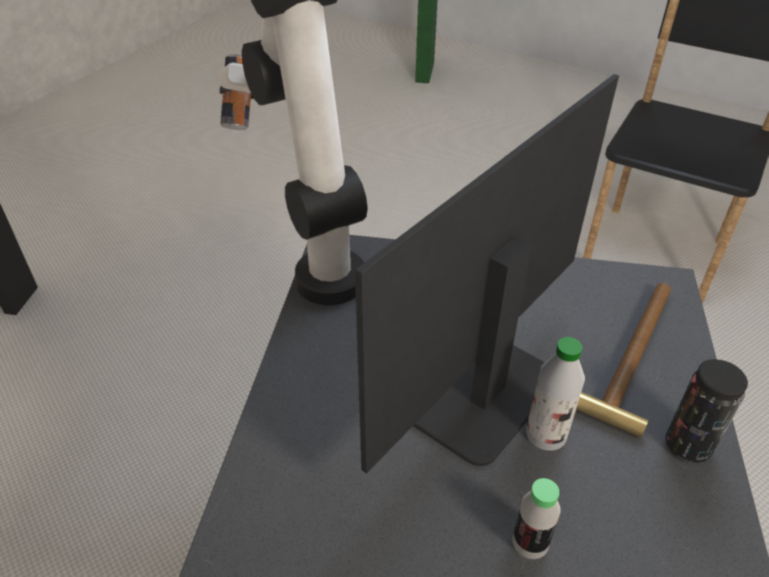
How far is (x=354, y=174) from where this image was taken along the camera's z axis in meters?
1.076

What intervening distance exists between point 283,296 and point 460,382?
53.11 inches

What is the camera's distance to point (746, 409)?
6.435 feet

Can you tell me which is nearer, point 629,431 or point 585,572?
point 585,572

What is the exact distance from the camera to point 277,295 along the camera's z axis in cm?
230.4

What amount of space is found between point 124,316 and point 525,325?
152.5 cm

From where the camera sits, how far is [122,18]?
3.570 meters

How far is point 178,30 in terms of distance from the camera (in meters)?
3.919

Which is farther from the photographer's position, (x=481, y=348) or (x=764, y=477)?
(x=764, y=477)

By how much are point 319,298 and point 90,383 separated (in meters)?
1.172

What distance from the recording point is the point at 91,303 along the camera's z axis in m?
2.272

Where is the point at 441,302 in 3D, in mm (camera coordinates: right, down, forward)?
(64, 16, 776)

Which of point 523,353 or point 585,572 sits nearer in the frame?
point 585,572

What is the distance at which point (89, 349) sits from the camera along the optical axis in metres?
2.123

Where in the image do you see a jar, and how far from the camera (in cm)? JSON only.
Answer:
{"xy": [706, 410], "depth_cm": 87.1}

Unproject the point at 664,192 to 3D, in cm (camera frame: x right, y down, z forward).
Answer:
(111.0, -38.0, 275.5)

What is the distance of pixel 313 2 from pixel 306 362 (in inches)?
20.40

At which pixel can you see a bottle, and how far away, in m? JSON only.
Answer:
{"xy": [537, 519], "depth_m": 0.788}

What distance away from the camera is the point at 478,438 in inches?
37.80
